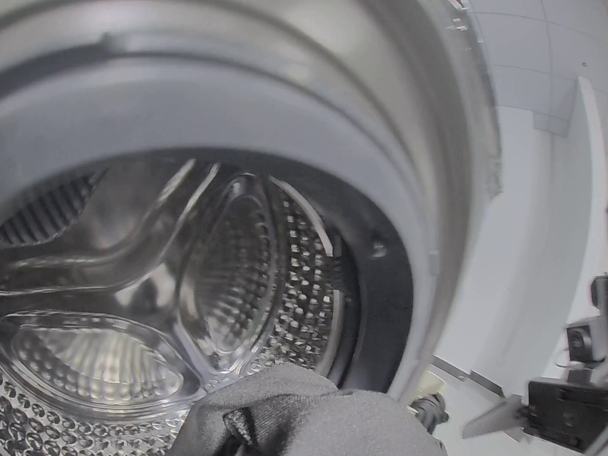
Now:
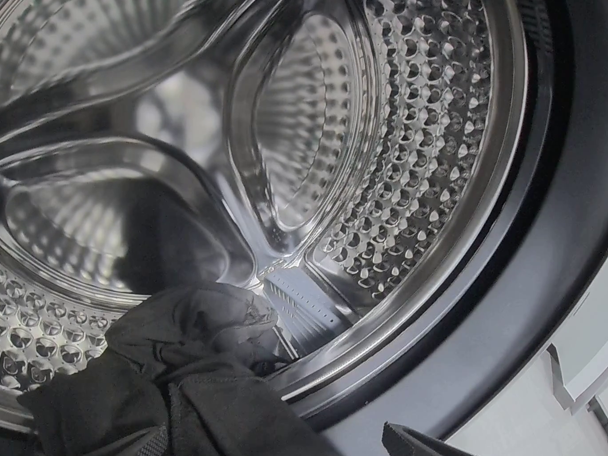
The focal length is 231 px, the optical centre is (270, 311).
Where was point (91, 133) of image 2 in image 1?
[84, 306]
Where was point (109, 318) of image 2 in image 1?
[93, 426]
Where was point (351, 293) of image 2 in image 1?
hidden
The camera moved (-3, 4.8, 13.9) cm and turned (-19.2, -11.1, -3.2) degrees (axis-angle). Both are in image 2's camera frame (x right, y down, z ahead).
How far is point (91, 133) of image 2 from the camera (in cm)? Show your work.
In image 1: (84, 306)
Lens distortion: too large to triangulate
Estimated depth ≈ 14.3 cm
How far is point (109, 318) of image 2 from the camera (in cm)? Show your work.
In image 1: (93, 426)
Lens distortion: too large to triangulate
Estimated depth ≈ 24.7 cm
